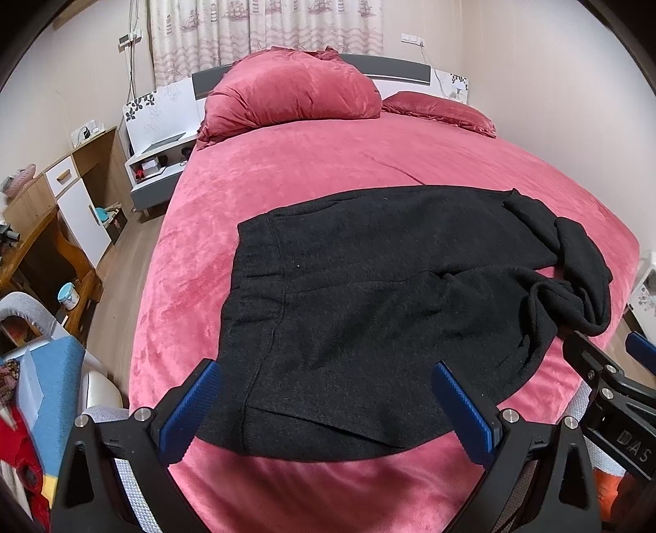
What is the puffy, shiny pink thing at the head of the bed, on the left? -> A large pillow
Straight-line distance, the surface at x=403, y=184 to the large pink pillow @ x=291, y=98 in millimeters? A rough figure will do. -> 750
Guess how far the surface at x=349, y=156 is from the lens. I need it in millimeters. A rough figure will do. -> 605
What's the camera depth reading for the flatter pink pillow @ x=438, y=109 in millimeters? A rough figure will do. -> 1085
Depth of the large pink pillow @ x=291, y=98 from the viewer in millimeters? A rough figure will do. -> 844
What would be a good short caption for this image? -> Robot grippers facing clothing on a bed
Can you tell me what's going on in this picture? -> A robot's black and blue grippers reach toward a dark garment spread out on a pink-covered bed in a bedroom with a desk and chair to the left.
